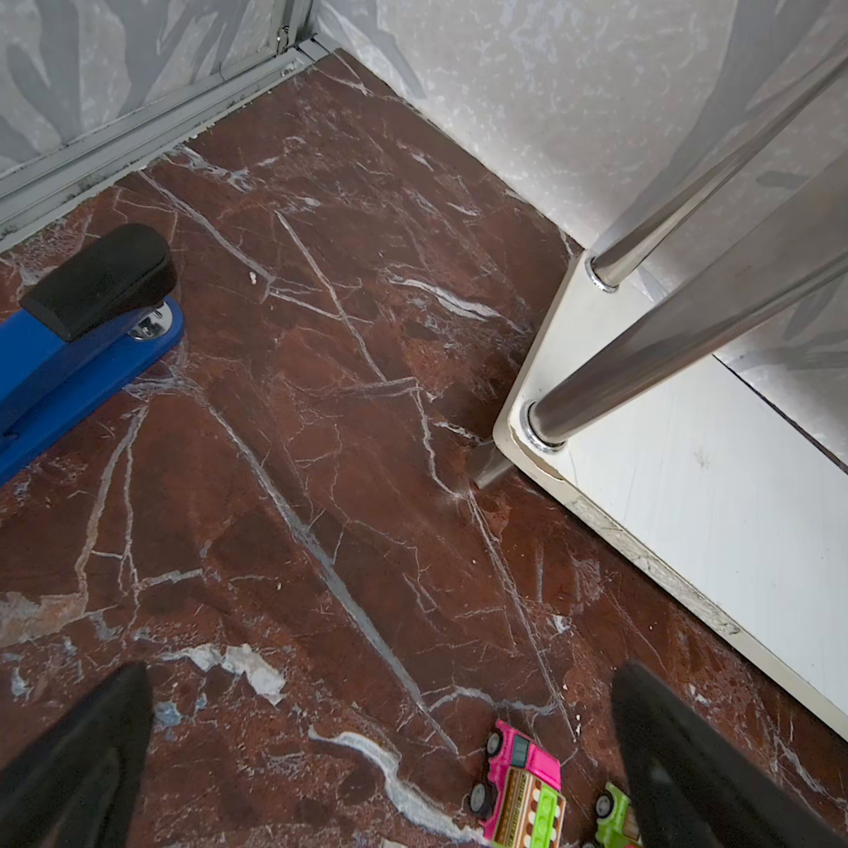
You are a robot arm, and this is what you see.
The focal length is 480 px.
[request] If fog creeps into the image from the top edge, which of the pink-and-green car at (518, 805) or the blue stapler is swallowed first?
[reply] The blue stapler.
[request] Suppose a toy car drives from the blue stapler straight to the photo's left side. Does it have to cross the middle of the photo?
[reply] No.
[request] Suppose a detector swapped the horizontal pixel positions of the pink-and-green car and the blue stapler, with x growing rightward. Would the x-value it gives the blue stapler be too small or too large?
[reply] Too large.
